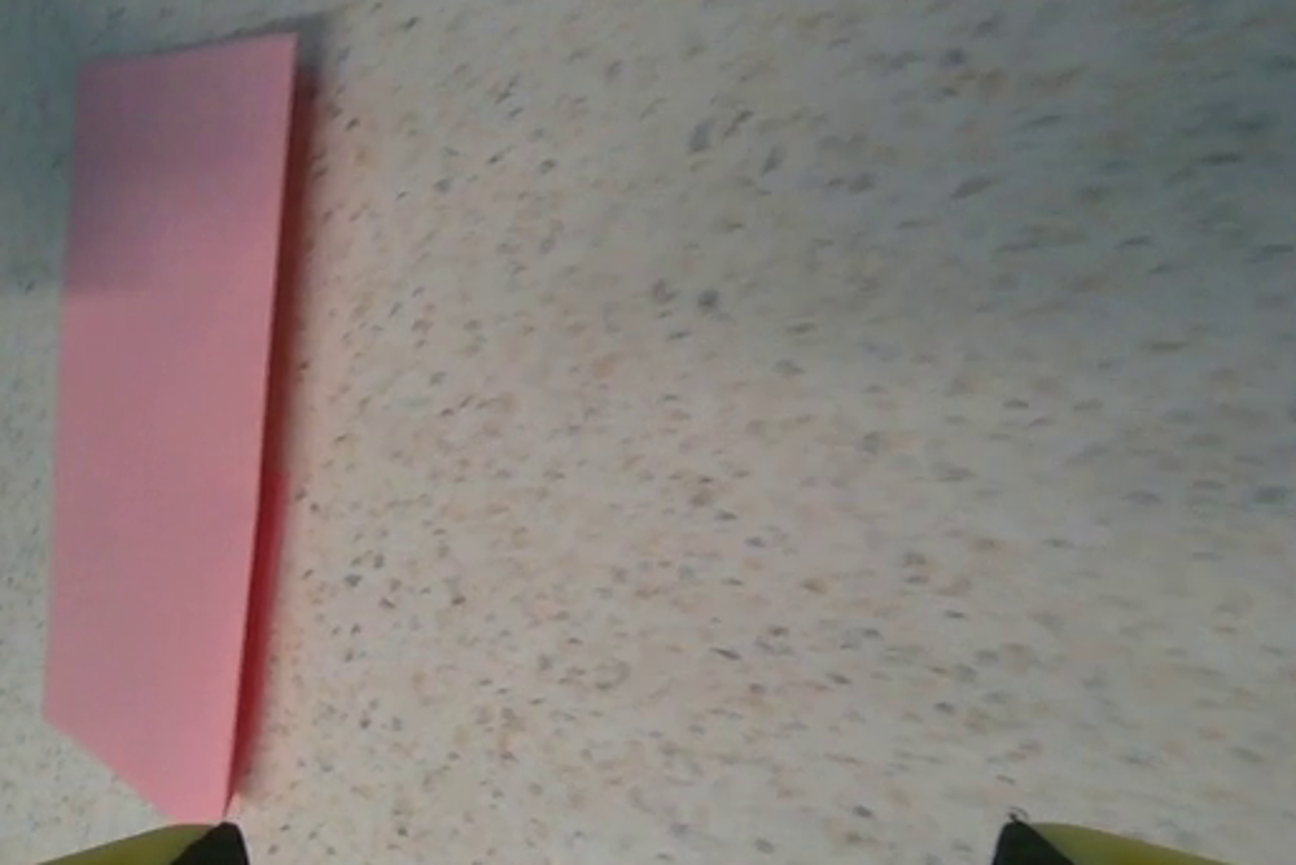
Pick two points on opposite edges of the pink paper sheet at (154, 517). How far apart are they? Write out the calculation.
Physical span ≈ 20.4 cm
Endpoints: (135, 784), (188, 52)
Apparent span = √((188 - 135)² + (784 - 52)²) = 734 px
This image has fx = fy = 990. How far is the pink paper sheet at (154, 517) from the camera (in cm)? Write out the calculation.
Distance from the camera = focal length · physical span / apparent span = 990 · 20.4 / 734 = 27.5 cm
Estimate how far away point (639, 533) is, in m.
0.201
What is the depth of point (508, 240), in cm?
21.4
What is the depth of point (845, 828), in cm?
18.3
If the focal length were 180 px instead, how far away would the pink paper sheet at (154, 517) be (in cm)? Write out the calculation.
Distance from the camera = focal length · physical span / apparent span = 180 · 20.4 / 734 = 5.0 cm
